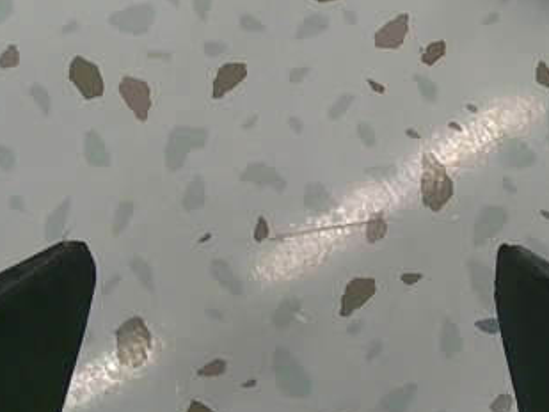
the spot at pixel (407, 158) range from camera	29.8 centimetres.
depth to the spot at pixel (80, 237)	29.0 centimetres.
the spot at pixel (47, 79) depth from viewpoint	30.0 centimetres.
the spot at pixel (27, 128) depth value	29.6 centimetres.
